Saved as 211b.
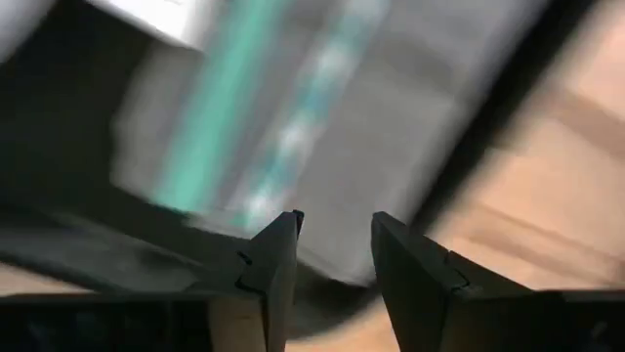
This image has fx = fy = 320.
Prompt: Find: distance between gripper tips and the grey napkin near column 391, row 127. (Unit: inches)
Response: The distance from the fingertips to the grey napkin near column 391, row 127 is 2.9 inches.

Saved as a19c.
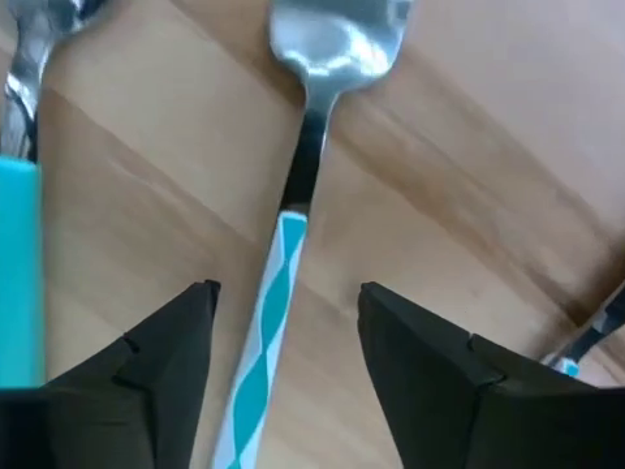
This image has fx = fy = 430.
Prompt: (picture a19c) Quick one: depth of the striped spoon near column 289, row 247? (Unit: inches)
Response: The striped spoon near column 289, row 247 is at a depth of 4.0 inches.

